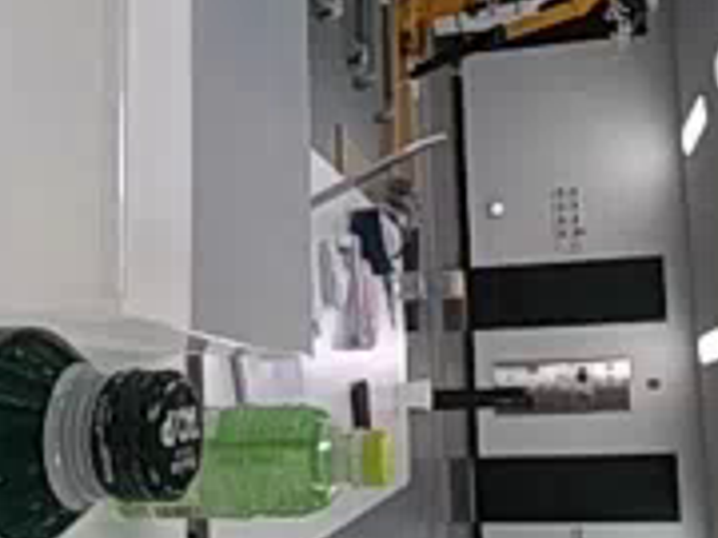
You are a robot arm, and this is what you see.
[request] Find the distance between the spot at pixel (237, 304) and the camera.
[reply] Approximately 0.569 m.
[request] Say whether the spot at pixel (65, 253) sits closer to the lens than the spot at pixel (153, 177) does. Write 1 for yes and 0 for no.
[reply] 1
[request] How far away from the viewer does the spot at pixel (368, 257) sit?
[reply] The camera is 1.567 m from the spot at pixel (368, 257).
[request] I'd like the distance from the camera to the spot at pixel (233, 225).
[reply] It's 0.577 m away.
[request] Taking the spot at pixel (209, 440) as the closer one, how much farther is the spot at pixel (225, 320)?
[reply] That's about 0.120 m.
